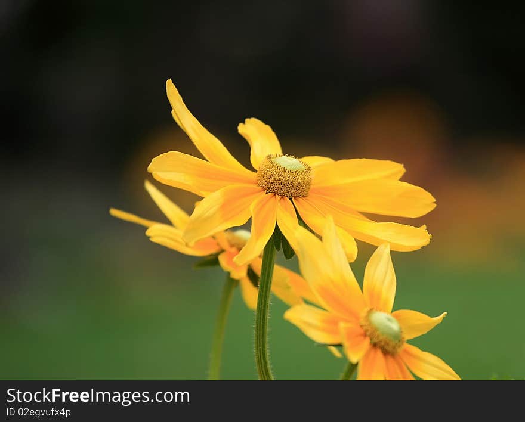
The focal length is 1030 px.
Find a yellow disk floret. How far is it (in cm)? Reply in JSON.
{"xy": [284, 176], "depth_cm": 37.7}
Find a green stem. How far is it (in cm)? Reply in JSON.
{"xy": [263, 312], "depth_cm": 33.4}
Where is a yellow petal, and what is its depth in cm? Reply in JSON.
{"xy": [374, 228], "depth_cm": 36.2}
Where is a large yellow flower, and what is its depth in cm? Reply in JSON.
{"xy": [289, 189], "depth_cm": 37.6}
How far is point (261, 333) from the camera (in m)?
0.333
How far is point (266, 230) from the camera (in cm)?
35.3
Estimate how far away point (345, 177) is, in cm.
39.4
